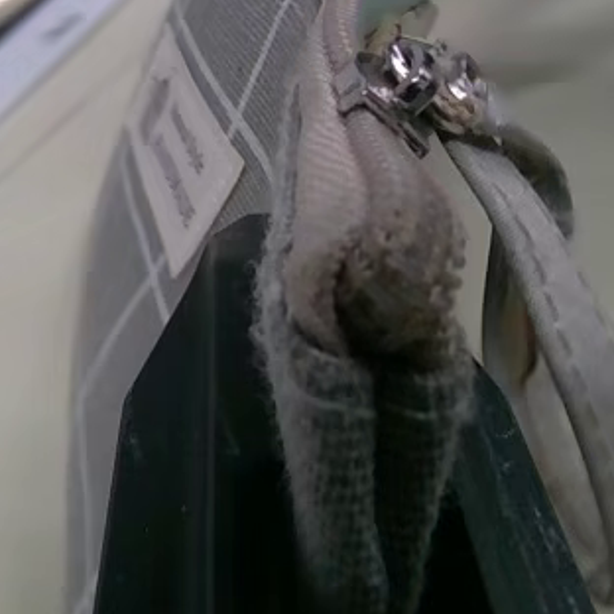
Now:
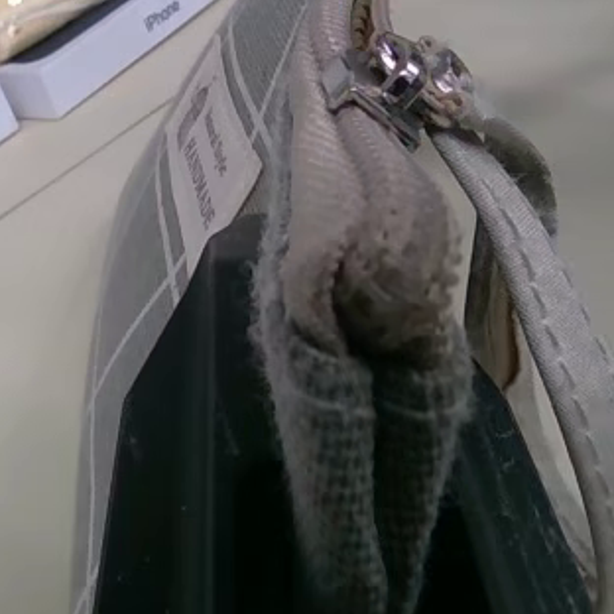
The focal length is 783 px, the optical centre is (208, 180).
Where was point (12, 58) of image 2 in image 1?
out of view
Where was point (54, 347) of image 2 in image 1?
out of view
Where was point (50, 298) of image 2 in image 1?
out of view
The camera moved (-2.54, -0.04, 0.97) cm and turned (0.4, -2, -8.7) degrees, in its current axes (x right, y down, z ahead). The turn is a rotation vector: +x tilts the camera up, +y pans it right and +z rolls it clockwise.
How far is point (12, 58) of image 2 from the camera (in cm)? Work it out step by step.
Same point in image 1: out of view, so can't triangulate
Depth by eye ≈ 38.0 cm
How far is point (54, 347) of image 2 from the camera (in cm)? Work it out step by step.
Same point in image 1: out of view, so can't triangulate
Depth by eye ≈ 21.6 cm
